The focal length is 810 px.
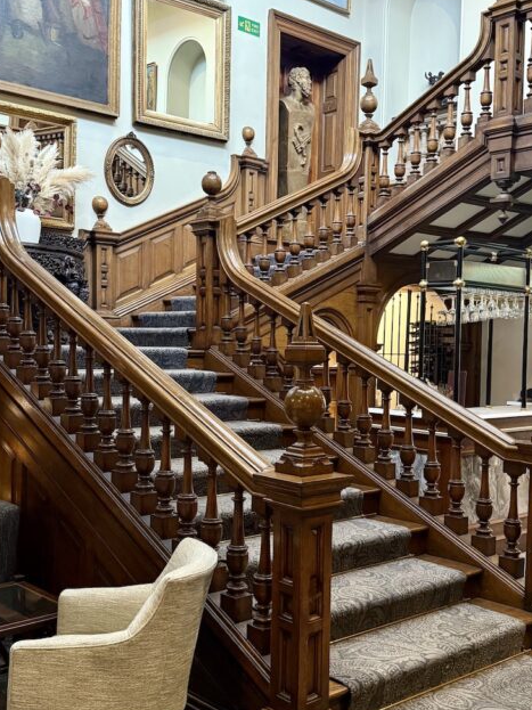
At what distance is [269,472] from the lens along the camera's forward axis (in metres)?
3.03

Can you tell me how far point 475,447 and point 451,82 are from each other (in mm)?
3688

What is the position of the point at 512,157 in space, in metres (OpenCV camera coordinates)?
(1.88, -1.50, 6.21)

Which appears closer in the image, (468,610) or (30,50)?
(468,610)

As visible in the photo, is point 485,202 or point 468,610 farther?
point 485,202

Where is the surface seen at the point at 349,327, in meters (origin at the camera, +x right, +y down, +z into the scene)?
(0.73, -0.24, 7.12)

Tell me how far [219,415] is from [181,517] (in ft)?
4.89

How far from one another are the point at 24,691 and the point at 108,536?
1168 mm

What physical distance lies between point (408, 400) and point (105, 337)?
1.75 meters

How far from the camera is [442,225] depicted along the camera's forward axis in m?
7.38

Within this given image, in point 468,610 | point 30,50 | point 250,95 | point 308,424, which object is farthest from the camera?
point 250,95

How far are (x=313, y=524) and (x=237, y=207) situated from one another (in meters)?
5.68

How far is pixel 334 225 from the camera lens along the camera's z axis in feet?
23.8

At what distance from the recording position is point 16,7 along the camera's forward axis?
749 centimetres

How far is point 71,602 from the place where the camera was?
320 cm

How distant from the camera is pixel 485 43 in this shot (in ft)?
21.2

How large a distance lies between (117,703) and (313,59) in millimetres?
9605

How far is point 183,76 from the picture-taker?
906 cm

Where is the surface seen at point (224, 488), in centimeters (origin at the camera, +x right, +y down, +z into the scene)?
(-22, 71, 431)

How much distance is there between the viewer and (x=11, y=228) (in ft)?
15.6

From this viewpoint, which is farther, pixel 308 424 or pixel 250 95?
pixel 250 95

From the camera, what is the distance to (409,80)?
10.9 meters

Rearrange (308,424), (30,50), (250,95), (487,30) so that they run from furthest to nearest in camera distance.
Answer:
(250,95) → (30,50) → (487,30) → (308,424)
